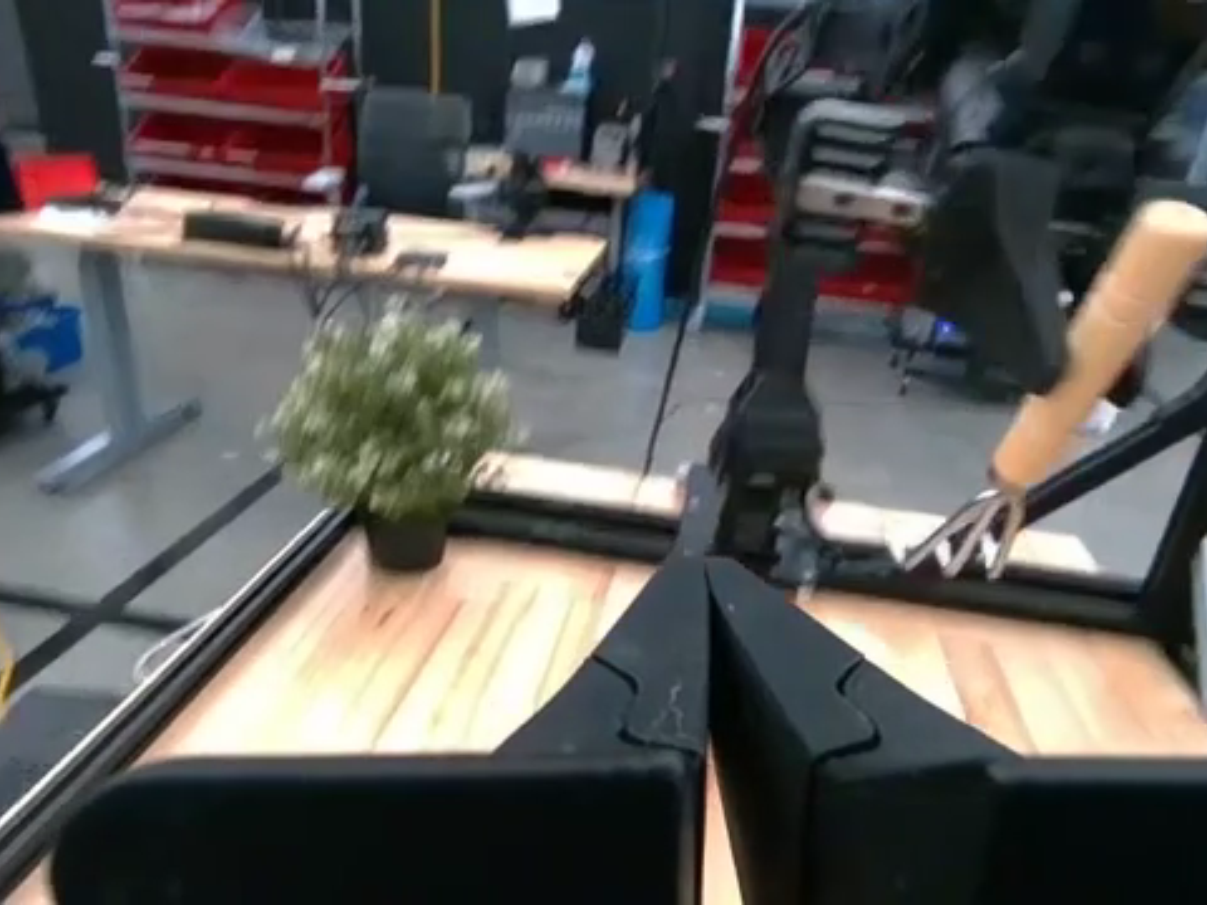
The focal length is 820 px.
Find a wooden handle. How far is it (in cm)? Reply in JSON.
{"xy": [1168, 237], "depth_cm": 18.9}
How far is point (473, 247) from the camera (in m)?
2.329
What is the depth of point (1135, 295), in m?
0.199
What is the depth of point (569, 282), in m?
2.079
